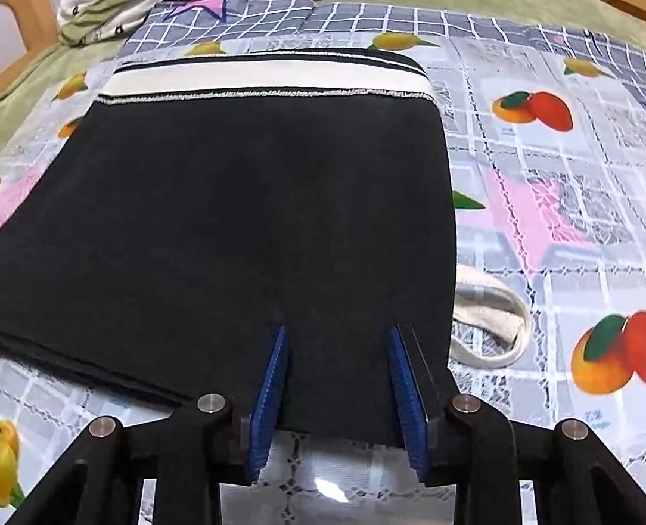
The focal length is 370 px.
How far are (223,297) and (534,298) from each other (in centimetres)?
16.5

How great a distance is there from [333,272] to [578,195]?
0.21m

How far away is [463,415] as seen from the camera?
7.2cm

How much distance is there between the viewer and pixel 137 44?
19.76 inches

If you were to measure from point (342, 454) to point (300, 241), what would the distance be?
0.10 metres

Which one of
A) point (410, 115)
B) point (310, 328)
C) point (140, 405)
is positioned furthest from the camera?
point (410, 115)

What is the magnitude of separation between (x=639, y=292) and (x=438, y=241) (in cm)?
15.7

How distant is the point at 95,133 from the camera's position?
24.9 cm

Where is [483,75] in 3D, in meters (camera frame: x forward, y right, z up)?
(0.320, 0.166, 0.194)

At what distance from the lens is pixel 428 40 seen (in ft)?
1.20

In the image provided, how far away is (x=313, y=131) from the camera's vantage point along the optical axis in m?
0.20

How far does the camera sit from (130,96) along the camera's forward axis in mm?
266

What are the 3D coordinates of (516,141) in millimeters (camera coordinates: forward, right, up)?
(265, 162, 100)

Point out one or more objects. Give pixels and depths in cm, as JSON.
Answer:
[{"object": "fruit-print cloth", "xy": [599, 205], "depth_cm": 21.7}]

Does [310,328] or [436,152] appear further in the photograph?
[436,152]

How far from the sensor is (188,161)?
20.4 cm

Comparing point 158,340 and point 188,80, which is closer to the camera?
point 158,340

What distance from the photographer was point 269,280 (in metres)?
0.15
